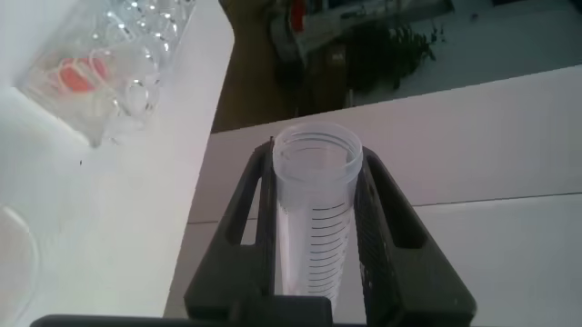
Between the point at <406, 217> and the point at <546, 194>, the one that lies farther from the camera is the point at <546, 194>.
Along the camera's viewing axis, the point at <465, 78> is 2691mm out.
The range from the camera to the point at <383, 21> is 2778mm.
Looking through the camera, the point at <415, 54> is about 2781mm away.
Along the camera's viewing axis, the point at <480, 210> is 916mm out.
The estimated depth of the point at <121, 166> from the camera is 332mm.
